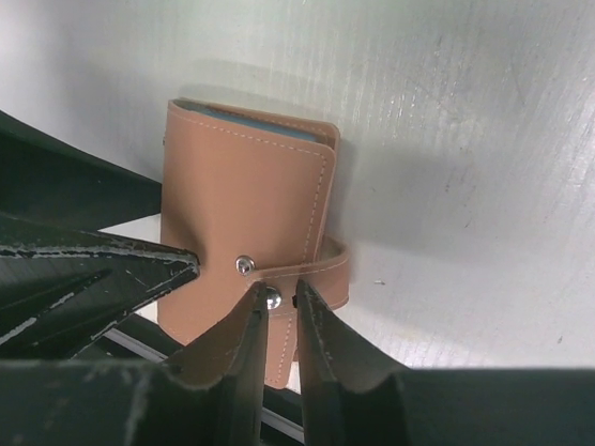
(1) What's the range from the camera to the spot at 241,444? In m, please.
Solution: 0.062
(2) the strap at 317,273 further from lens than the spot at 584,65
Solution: yes
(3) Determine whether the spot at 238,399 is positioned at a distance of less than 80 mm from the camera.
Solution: yes
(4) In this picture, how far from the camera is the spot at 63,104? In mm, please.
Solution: 208
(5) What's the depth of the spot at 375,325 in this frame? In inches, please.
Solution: 6.4
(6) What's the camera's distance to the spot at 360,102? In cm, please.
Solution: 14.2
